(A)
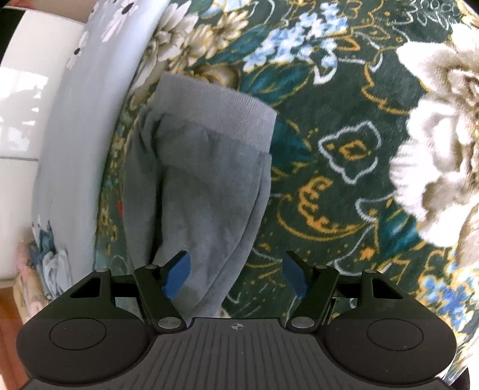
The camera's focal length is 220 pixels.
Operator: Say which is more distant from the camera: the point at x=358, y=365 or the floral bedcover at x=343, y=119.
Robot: the floral bedcover at x=343, y=119
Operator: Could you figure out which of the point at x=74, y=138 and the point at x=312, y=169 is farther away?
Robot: the point at x=74, y=138
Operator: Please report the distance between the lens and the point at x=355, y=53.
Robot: 6.0 inches
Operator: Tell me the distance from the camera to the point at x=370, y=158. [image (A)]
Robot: 6.1 inches
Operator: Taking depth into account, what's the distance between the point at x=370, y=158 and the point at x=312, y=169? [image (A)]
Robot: 2.1 inches
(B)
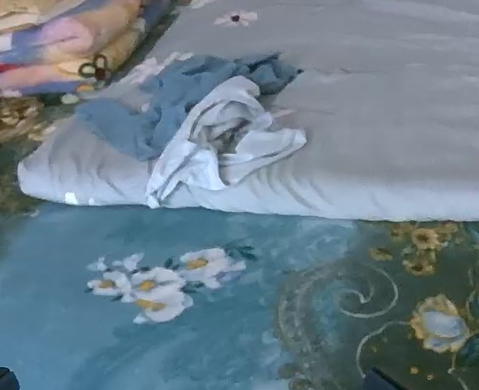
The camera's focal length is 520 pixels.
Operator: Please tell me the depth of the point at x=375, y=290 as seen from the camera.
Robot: 25.0 inches
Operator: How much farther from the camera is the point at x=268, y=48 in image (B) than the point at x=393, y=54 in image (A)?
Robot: 43.0 inches
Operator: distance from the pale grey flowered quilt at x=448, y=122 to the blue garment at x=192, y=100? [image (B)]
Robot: 17.0 inches
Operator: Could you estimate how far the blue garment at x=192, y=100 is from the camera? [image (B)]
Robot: 35.8 inches
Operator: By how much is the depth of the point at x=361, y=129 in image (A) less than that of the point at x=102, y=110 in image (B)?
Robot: 34.7 inches
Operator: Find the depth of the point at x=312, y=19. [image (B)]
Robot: 52.4 inches
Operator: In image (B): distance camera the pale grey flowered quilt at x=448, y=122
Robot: 32.7 inches
